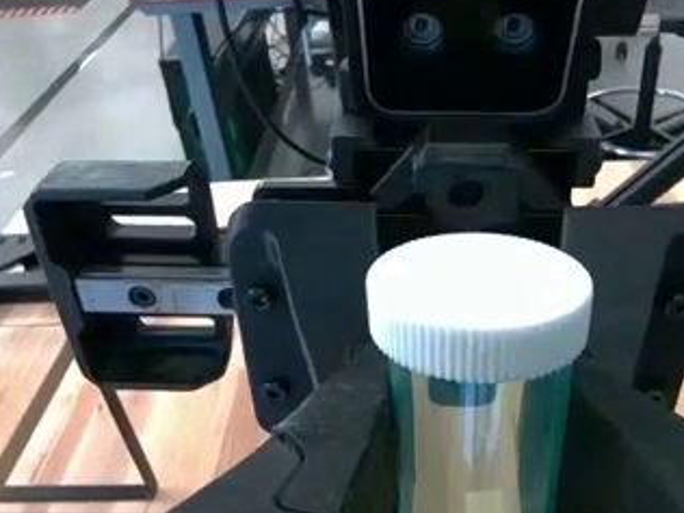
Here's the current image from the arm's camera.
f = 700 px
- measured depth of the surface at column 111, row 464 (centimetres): 48.2
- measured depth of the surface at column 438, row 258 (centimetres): 9.6
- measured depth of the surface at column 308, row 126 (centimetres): 248.5
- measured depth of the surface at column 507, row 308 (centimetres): 8.3
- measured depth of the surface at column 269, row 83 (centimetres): 238.0
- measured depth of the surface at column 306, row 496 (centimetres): 6.2
